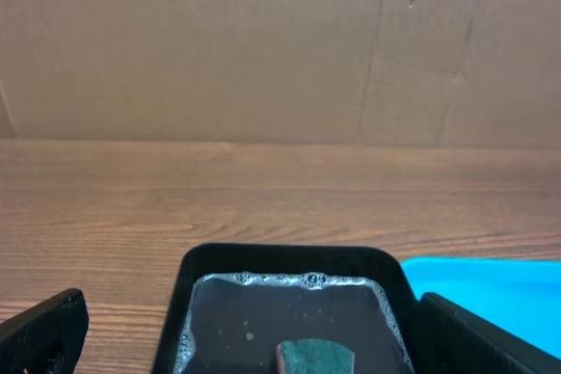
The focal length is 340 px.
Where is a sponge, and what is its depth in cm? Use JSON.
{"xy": [309, 356], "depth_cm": 22.7}
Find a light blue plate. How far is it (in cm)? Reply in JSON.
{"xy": [524, 294], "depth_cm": 30.7}
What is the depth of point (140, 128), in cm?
62.5
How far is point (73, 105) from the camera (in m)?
0.611
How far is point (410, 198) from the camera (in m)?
0.452
